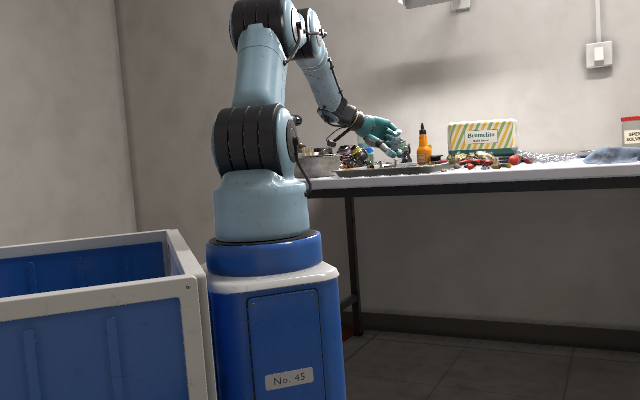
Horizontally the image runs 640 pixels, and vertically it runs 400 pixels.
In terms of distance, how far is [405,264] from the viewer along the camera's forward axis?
2.522m

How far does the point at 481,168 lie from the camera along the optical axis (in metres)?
1.588

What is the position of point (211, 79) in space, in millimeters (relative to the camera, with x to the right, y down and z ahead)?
(-548, -609, 2899)

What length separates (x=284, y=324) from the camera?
0.880m

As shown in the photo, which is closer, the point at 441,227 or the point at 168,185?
the point at 441,227

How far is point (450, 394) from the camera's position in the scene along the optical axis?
1884mm

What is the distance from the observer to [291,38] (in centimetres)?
104.0

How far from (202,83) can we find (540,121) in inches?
64.67

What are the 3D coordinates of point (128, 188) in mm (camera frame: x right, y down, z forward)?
(-1067, -64, 3198)

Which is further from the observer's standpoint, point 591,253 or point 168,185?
point 168,185

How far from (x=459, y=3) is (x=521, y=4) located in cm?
23.7

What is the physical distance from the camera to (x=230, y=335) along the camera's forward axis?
2.841ft

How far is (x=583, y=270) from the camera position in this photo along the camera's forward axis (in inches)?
86.30

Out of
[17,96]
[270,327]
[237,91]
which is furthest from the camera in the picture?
[17,96]

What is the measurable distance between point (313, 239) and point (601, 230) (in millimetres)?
1606

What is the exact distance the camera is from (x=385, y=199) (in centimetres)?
253.4

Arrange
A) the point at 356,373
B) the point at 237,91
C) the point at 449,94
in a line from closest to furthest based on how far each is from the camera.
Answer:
the point at 237,91 → the point at 356,373 → the point at 449,94

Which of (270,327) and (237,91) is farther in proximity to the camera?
(237,91)

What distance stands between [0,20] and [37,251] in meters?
1.907

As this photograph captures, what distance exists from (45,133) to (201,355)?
7.930 ft

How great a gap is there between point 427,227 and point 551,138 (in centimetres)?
61.2

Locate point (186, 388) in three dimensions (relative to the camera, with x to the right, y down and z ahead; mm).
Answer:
(-161, 227, 691)

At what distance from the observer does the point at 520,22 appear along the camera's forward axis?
2204mm
